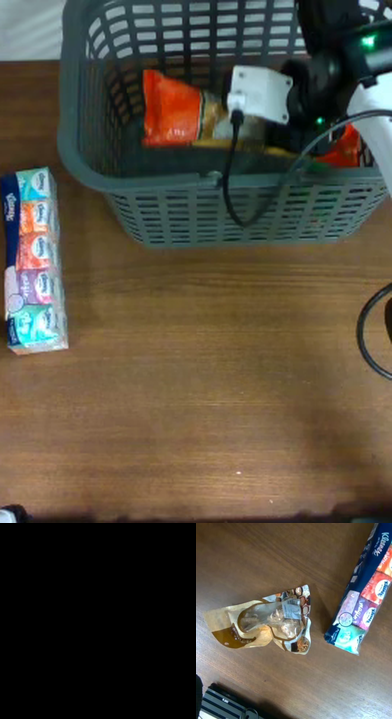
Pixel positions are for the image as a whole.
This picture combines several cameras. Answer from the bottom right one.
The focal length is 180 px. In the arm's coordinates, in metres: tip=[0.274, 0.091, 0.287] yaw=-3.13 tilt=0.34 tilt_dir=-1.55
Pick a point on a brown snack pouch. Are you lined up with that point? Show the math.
Brown snack pouch: pixel (263, 624)
Going straight down, the gripper lands at: (307, 623)
Gap right in the image ≈ -0.086 m
Gap up in the image ≈ -0.003 m
Image right, in the arm's axes = (cos(yaw), sin(yaw)) = (cos(-3.13), sin(-3.13)) = (-1.000, -0.012)
Image up, in the arm's axes = (-sin(yaw), cos(yaw)) = (0.012, -1.000)
Move = gap right * image right + gap up * image up = -0.086 * (-1.000, -0.012) + (-0.003) * (0.012, -1.000) = (0.086, 0.004) m
New position = tip + move = (0.274, 0.091) + (0.086, 0.004) = (0.360, 0.095) m
Distance to move = sqrt(0.086^2 + 0.004^2) = 0.086 m
Lined up (within 0.02 m)? 0.086 >= 0.02, so no
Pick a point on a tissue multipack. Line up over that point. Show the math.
Tissue multipack: pixel (372, 583)
Going straight down, the gripper lands at: (307, 623)
Gap right in the image ≈ 0.118 m
Gap up in the image ≈ 0.077 m
Image right, in the arm's axes = (cos(yaw), sin(yaw)) = (cos(-3.13), sin(-3.13)) = (-1.000, -0.012)
Image up, in the arm's axes = (-sin(yaw), cos(yaw)) = (0.012, -1.000)
Move = gap right * image right + gap up * image up = 0.118 * (-1.000, -0.012) + 0.077 * (0.012, -1.000) = (-0.117, -0.078) m
New position = tip + move = (0.274, 0.091) + (-0.117, -0.078) = (0.157, 0.013) m
Distance to move = sqrt((-0.117)^2 + (-0.078)^2) = 0.141 m
Lined up to begin with (within 0.02 m)? 0.141 >= 0.02, so no
